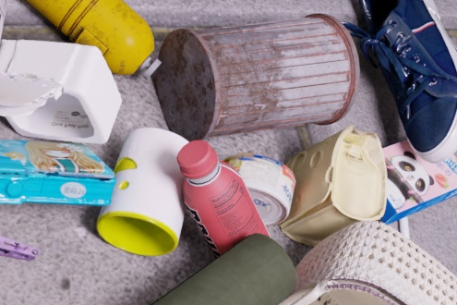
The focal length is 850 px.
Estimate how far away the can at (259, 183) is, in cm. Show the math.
Opposite edges: (235, 155), (280, 223)
Physical span ≈ 8.9 cm
Span in pixels = sqrt((280 - 235)^2 + (223 - 155)^2) = 82 px
Depth = focal length * physical span / span in pixels = 850 * 8.9 / 82 = 92.3 cm
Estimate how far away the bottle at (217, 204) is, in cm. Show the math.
Opposite edges: (188, 141), (238, 242)
Physical span ≈ 11.3 cm
Span in pixels = sqrt((238 - 188)^2 + (242 - 141)^2) = 113 px
Depth = focal length * physical span / span in pixels = 850 * 11.3 / 113 = 85.0 cm
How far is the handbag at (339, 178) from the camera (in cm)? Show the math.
Opposite edges: (374, 134), (286, 235)
Physical span ≈ 15.2 cm
Span in pixels = sqrt((374 - 286)^2 + (235 - 134)^2) = 134 px
Depth = focal length * physical span / span in pixels = 850 * 15.2 / 134 = 96.4 cm
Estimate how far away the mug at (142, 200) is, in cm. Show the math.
Opposite edges: (163, 129), (132, 253)
Physical span ≈ 13.0 cm
Span in pixels = sqrt((163 - 132)^2 + (253 - 129)^2) = 128 px
Depth = focal length * physical span / span in pixels = 850 * 13.0 / 128 = 86.3 cm
